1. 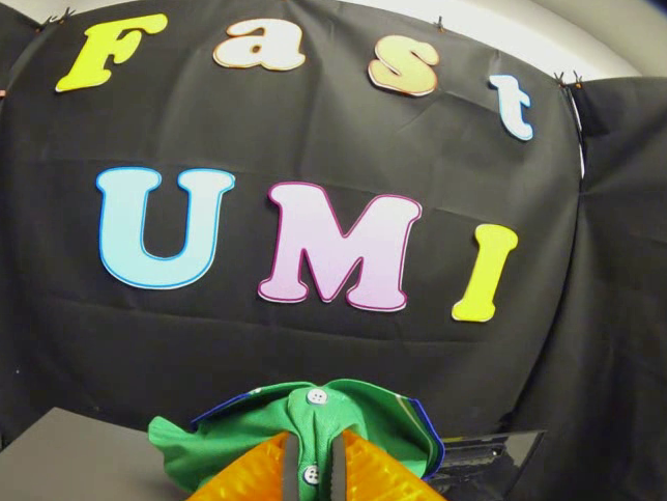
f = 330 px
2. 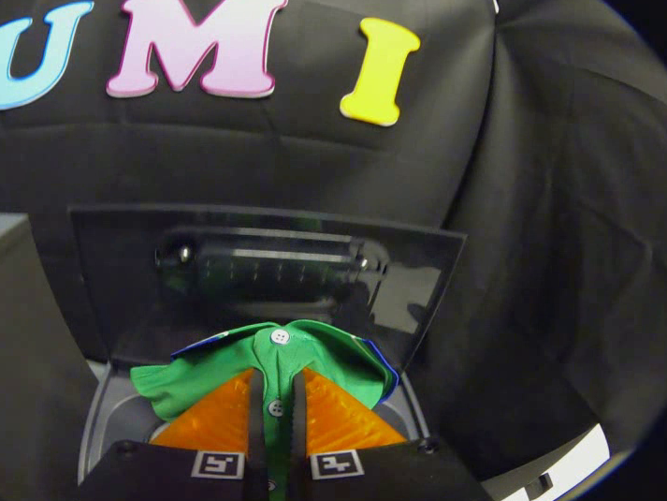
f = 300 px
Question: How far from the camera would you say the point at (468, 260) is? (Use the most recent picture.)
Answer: 83.5cm.

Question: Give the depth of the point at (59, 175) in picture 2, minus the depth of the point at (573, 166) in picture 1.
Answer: -41.5cm.

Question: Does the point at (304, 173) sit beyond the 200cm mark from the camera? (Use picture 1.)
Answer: Nope.

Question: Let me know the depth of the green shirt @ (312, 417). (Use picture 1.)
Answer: 14.1cm.

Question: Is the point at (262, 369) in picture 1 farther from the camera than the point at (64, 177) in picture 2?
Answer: Yep.

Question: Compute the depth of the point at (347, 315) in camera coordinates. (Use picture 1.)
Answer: 76.2cm.

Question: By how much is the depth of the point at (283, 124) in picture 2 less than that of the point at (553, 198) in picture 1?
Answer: 26.1cm.

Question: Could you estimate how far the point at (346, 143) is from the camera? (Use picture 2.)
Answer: 66.4cm.

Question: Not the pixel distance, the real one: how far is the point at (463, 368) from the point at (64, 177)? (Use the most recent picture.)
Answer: 126.1cm.

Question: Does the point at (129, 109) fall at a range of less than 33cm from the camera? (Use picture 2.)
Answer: Nope.

